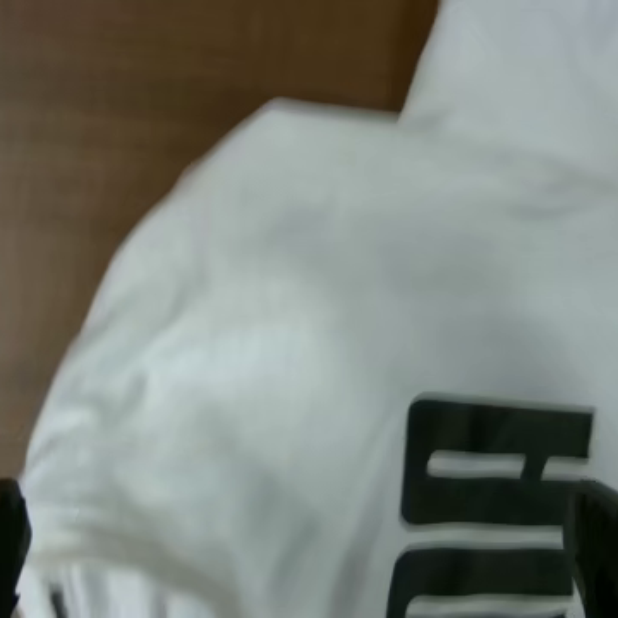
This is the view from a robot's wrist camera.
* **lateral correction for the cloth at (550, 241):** Right.
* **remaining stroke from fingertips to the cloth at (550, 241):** 147 millimeters.
